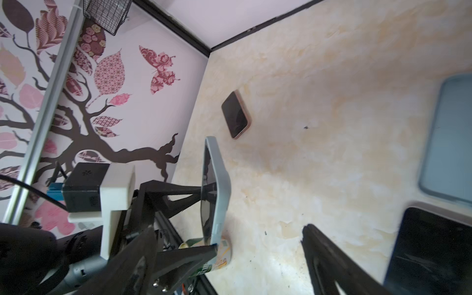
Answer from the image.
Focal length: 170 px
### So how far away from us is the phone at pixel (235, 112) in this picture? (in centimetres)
51.3 cm.

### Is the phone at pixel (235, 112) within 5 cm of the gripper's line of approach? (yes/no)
No.

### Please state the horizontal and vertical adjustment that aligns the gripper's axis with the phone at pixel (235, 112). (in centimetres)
Right: 1.1 cm, down: 6.4 cm.

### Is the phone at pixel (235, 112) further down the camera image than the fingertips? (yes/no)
No.

